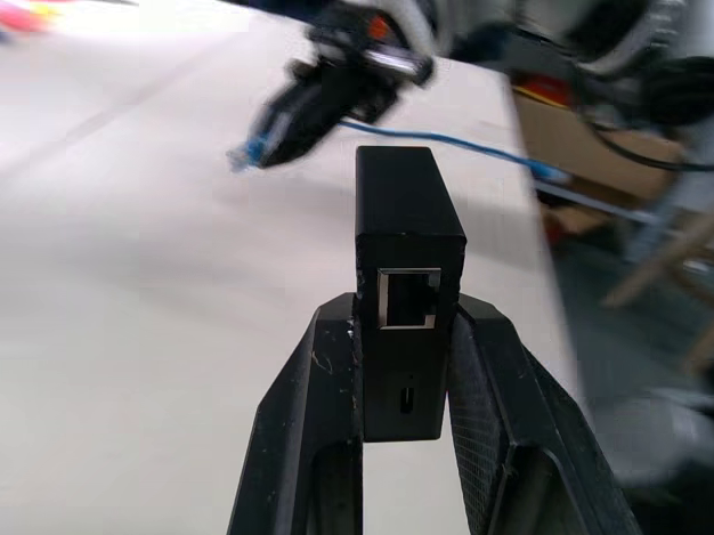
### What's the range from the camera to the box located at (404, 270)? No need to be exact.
8 centimetres.

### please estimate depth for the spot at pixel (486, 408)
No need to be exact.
7 centimetres.

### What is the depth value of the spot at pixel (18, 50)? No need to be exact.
43 centimetres.

